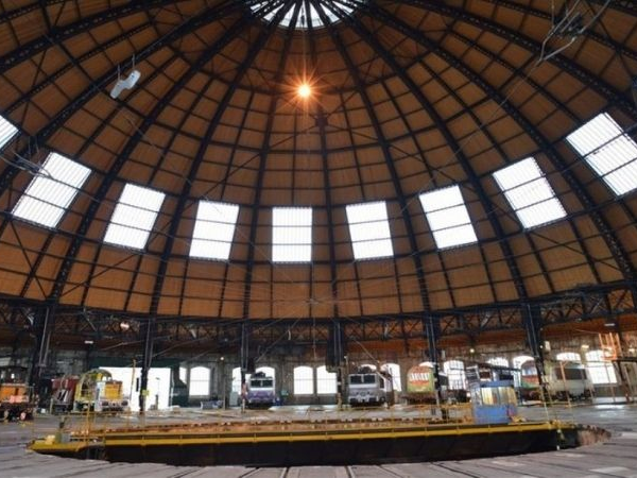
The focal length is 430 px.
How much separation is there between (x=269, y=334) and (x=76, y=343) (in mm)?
20598

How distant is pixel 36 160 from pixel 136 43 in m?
10.6

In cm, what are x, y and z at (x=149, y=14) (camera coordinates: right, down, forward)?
(-1005, -1328, 2463)

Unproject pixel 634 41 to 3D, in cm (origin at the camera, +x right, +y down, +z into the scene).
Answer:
(1721, -1078, 2444)

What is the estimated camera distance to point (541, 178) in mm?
33643

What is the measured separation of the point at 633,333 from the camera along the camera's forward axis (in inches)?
1884

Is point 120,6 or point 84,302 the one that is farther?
point 84,302

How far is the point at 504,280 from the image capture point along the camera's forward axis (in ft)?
126

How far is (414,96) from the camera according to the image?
31.9 m

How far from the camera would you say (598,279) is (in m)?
35.3

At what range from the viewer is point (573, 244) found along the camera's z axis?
1378 inches

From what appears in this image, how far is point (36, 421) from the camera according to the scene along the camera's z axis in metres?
26.4

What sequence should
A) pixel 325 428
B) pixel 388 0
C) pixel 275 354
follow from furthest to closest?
pixel 275 354, pixel 388 0, pixel 325 428

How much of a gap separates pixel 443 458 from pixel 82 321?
3169 centimetres

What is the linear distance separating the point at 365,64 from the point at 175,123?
48.5 ft

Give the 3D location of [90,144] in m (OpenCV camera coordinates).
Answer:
(-16.41, -6.75, 29.69)

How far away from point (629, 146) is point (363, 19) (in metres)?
19.3

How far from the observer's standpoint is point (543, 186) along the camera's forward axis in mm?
33939

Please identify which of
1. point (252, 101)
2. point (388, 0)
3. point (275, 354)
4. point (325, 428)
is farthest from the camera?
point (275, 354)

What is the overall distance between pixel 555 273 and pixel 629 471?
31.2m

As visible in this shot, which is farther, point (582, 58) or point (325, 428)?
point (582, 58)

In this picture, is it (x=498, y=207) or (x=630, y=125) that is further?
(x=498, y=207)

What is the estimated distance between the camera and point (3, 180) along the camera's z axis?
2692 cm
